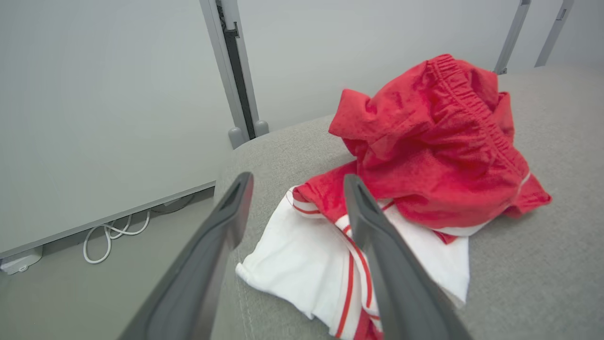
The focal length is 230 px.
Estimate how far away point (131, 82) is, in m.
0.505
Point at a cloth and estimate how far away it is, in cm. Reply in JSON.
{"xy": [305, 266], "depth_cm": 20.3}
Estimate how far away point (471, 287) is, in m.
0.175
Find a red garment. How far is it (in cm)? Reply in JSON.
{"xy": [426, 133], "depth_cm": 17.9}
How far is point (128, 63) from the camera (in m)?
0.482
